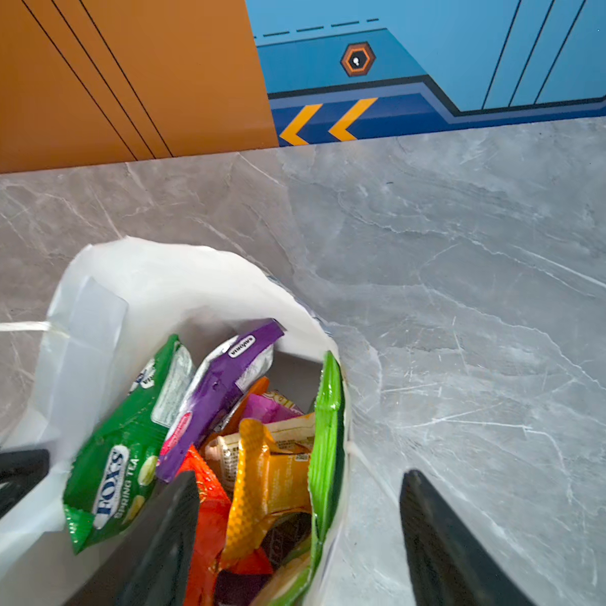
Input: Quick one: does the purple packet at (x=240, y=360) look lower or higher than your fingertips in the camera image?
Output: higher
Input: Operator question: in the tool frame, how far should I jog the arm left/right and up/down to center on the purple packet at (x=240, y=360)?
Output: 4.4 cm left; 8.3 cm down
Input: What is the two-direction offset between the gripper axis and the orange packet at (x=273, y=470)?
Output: 1.3 cm left; 10.0 cm down
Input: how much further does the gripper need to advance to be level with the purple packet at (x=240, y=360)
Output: 16.4 cm
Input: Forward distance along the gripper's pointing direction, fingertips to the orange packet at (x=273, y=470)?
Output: 8.2 cm
